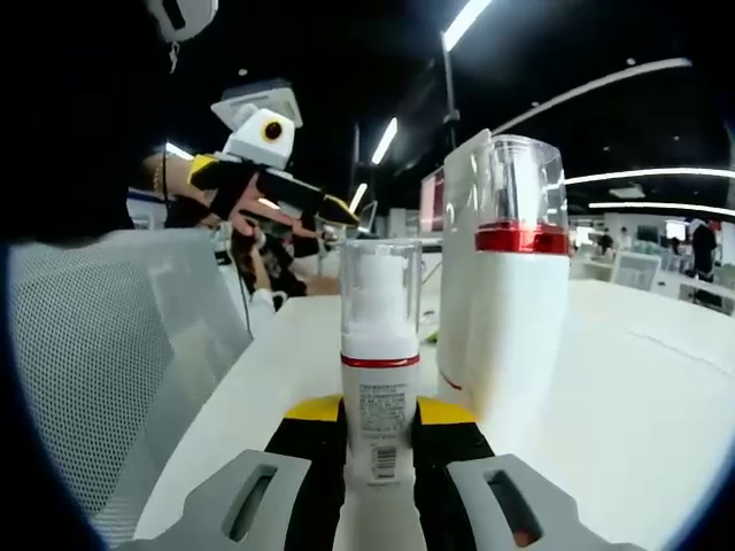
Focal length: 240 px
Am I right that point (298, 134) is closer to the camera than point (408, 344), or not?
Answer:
no
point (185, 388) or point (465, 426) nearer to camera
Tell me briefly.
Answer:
Point (465, 426) is the nearer one.
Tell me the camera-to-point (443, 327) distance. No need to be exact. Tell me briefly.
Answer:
6 inches or so.
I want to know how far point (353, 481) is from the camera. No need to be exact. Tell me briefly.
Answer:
4 inches.
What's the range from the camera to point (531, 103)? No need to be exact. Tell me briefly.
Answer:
83 inches from the camera.
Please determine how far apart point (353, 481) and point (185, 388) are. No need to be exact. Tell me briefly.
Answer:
Roughly 8 inches in a straight line.
